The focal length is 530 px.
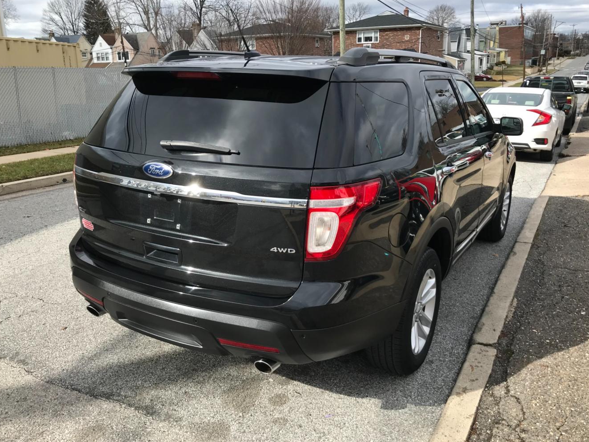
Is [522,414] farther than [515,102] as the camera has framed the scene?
No

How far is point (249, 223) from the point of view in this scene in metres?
2.48

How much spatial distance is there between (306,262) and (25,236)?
189 inches

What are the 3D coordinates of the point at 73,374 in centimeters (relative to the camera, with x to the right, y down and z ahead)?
(-138, 95, 330)

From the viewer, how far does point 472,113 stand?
178 inches

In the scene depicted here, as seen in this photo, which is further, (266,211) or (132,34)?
(132,34)

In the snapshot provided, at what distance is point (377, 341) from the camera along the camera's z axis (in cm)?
281

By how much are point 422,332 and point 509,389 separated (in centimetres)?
59

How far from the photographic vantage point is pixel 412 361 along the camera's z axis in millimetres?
3179

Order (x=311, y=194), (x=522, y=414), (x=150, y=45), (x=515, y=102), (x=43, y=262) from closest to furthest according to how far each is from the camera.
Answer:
(x=311, y=194)
(x=522, y=414)
(x=43, y=262)
(x=515, y=102)
(x=150, y=45)

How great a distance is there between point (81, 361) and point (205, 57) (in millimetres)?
2103

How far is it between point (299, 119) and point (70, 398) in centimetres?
207

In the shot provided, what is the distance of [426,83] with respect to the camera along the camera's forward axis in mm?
3505

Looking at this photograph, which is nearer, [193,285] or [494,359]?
[193,285]

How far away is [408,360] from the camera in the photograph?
10.3ft

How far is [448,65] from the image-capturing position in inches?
167

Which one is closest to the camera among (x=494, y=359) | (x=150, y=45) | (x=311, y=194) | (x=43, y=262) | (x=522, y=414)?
(x=311, y=194)

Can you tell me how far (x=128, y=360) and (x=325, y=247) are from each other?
69.9 inches

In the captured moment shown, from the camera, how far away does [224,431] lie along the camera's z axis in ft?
9.16

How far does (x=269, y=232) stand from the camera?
2464 mm

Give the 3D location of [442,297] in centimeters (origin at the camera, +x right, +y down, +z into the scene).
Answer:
(125, 64, 445)

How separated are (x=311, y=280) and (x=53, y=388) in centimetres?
180

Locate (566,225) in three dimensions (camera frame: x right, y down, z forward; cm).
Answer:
(335, 5, 649)
